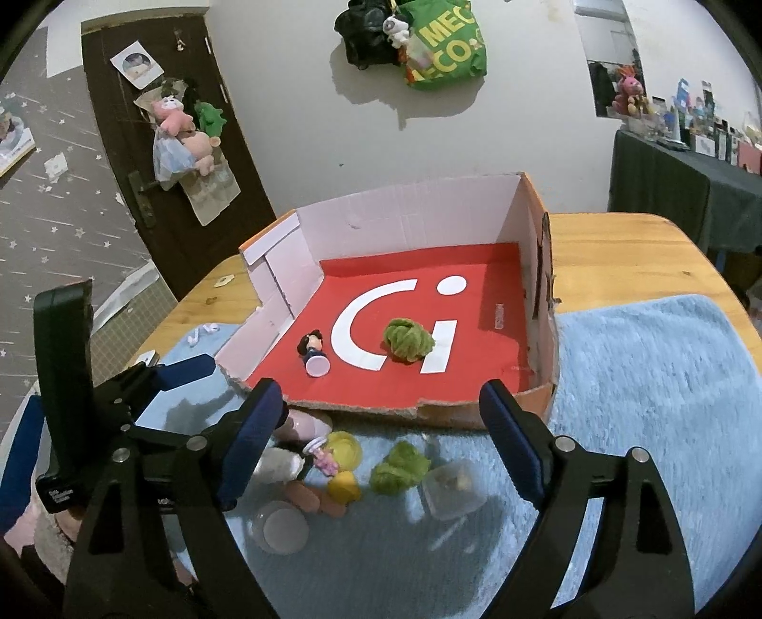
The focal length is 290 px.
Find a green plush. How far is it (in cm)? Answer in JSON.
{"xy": [406, 338], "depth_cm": 23.0}
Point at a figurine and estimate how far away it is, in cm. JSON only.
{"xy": [310, 346], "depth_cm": 26.1}
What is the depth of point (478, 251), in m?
0.310
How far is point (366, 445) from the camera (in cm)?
19.3
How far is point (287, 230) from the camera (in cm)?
34.2
